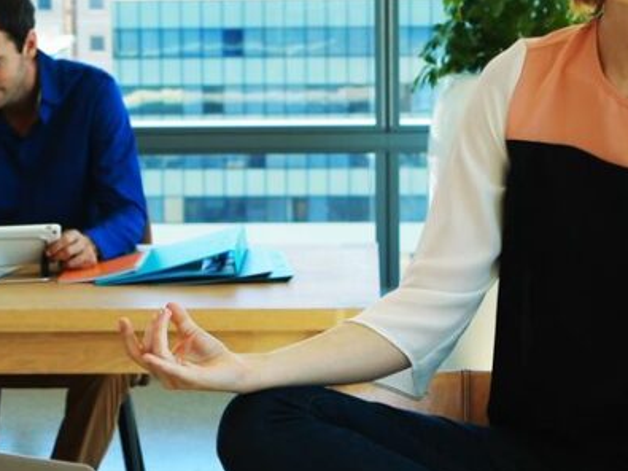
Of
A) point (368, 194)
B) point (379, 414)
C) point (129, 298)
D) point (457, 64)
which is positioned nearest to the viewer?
point (379, 414)

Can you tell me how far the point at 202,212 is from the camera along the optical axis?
5.70 metres

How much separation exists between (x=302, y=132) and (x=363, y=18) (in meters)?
0.38

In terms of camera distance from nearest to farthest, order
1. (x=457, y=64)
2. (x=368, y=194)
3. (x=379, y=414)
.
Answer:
(x=379, y=414) < (x=457, y=64) < (x=368, y=194)

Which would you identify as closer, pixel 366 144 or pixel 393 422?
pixel 393 422

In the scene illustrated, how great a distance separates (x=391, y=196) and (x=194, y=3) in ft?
2.66

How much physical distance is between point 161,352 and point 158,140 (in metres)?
3.55

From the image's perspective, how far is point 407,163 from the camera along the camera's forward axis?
5.62 metres

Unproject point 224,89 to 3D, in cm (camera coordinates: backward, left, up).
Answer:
(-565, 26, 43)

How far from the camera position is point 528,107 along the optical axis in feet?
7.66

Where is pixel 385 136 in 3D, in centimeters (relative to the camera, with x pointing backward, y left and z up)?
(-560, -21, 29)

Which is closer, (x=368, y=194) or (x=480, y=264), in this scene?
(x=480, y=264)

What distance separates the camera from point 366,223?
18.7ft

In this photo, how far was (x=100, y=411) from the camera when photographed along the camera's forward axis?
11.6 feet

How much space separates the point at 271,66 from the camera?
5.63 meters

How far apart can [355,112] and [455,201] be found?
3.33m

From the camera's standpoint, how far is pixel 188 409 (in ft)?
17.1

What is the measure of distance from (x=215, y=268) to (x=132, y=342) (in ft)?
3.93

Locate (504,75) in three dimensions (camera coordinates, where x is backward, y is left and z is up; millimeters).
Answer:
(-2372, -236, 198)

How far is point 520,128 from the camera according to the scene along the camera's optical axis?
7.62 ft

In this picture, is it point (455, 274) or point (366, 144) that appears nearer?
point (455, 274)

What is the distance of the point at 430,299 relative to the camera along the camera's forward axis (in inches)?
91.1

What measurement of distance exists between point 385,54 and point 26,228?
8.03 ft
